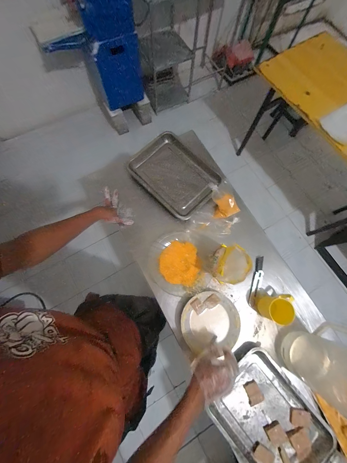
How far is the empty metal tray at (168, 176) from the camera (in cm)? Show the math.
Edge pixels: (144, 147), (205, 204)
Real size ≈ 34.6 cm
Apparent size = √((205 - 144)² + (204 - 147)²) = 83 px
Focal length ≈ 190 px
Depth = focal length · real size / apparent size = 190 · 34.6 / 83 = 79.2 cm
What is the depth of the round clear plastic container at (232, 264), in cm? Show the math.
Edge pixels: (213, 265), (252, 265)
Real size ≈ 13.1 cm
Apparent size = 252 - 213 = 39 px
Depth = focal length · real size / apparent size = 190 · 13.1 / 39 = 63.8 cm
